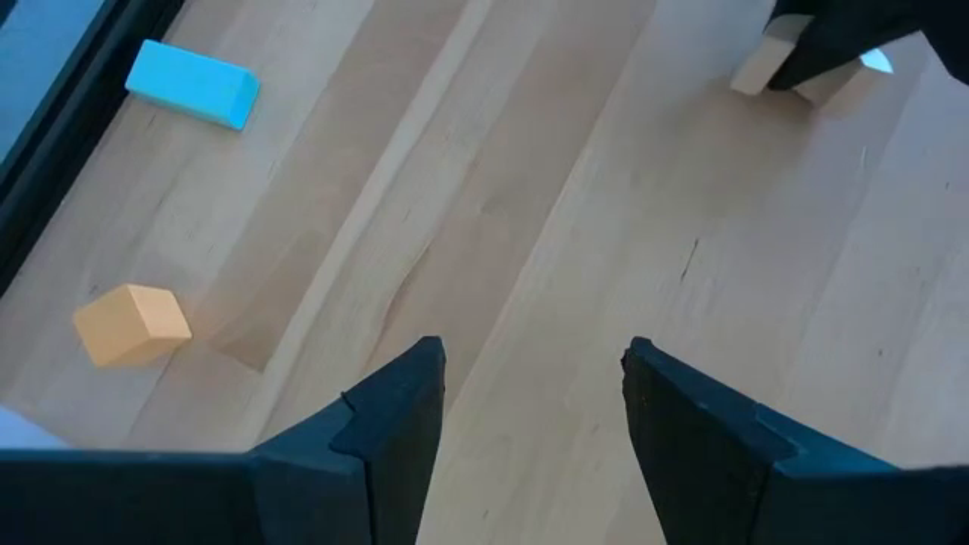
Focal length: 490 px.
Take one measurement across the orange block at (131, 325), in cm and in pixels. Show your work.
Real size: about 4.1 cm
Edges: (114, 288), (148, 362)
Apparent size = sqrt((148 - 114)^2 + (362 - 288)^2) = 81 px
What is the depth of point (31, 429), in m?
0.246
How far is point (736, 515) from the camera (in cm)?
6.3
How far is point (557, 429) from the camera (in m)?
0.240
